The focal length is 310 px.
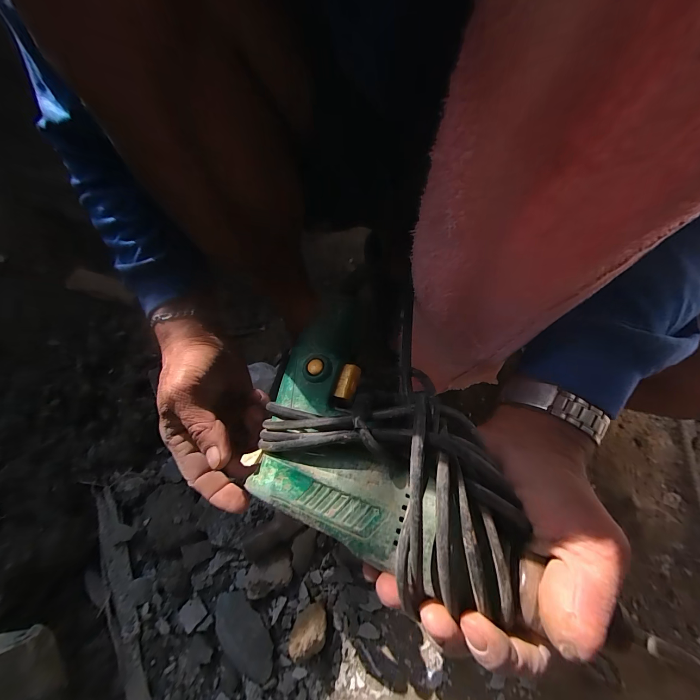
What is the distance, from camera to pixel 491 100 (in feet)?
0.42

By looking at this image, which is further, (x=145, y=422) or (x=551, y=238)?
(x=145, y=422)

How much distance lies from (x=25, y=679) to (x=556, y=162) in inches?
21.67

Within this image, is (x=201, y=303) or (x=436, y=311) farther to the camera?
(x=201, y=303)

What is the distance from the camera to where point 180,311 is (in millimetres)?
278

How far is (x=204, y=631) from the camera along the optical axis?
34.2 centimetres

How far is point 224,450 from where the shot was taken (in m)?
0.23

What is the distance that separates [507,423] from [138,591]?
0.45m

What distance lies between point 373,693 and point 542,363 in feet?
1.16

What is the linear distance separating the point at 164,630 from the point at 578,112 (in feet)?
1.80

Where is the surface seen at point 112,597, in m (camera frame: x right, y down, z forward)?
(-0.267, 0.278, 0.354)

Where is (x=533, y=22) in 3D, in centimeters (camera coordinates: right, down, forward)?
(6.4, -11.4, 10.9)

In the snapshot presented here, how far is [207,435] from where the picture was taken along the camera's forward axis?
228 mm

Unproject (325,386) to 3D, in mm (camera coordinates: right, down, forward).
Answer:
(-18, 27, 232)

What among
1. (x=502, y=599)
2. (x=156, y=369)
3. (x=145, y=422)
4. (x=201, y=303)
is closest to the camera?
(x=502, y=599)

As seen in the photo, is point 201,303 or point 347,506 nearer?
point 347,506

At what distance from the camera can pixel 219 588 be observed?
0.36 meters

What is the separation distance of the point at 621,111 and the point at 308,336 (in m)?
0.21

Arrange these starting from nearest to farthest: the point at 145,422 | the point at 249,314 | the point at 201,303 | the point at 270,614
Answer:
the point at 201,303
the point at 270,614
the point at 145,422
the point at 249,314

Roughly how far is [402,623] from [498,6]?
0.46 metres

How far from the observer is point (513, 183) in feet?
0.51

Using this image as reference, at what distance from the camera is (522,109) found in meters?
0.13

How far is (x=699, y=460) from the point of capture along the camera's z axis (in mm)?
453
